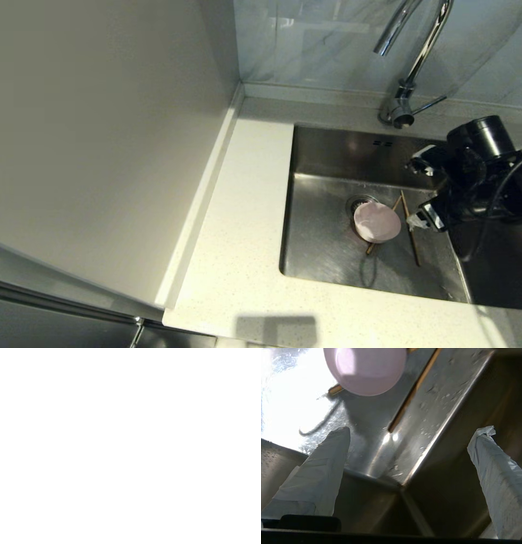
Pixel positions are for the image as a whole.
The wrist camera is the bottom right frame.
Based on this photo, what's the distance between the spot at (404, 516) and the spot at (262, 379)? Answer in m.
0.362m
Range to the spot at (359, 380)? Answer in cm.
31.3cm
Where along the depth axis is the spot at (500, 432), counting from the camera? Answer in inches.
11.6in
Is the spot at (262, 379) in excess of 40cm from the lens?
No
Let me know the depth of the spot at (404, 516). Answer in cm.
37.4cm
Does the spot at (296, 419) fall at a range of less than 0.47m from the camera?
Yes
